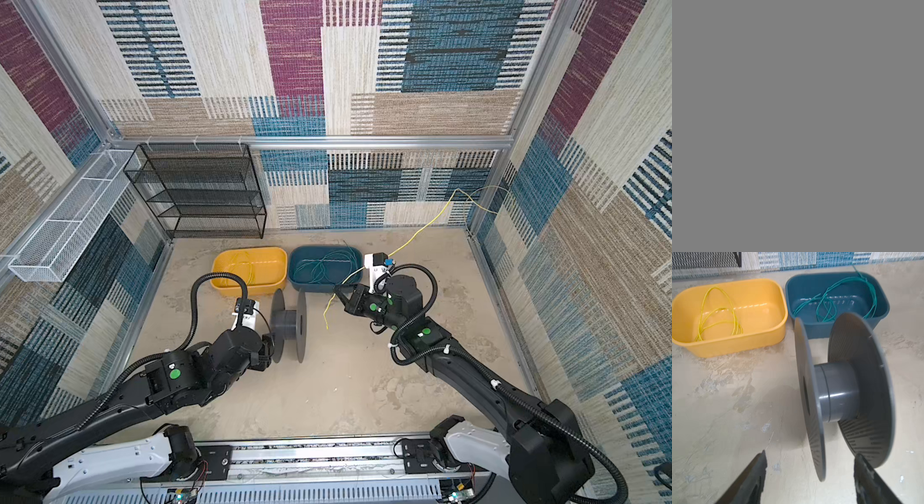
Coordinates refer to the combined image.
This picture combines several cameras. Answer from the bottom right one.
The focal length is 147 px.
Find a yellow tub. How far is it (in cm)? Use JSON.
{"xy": [726, 341], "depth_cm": 29.8}
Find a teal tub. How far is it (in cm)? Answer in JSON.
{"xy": [884, 309], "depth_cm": 36.0}
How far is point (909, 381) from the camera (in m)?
0.347
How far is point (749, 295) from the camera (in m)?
0.390
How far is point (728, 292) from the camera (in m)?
0.373
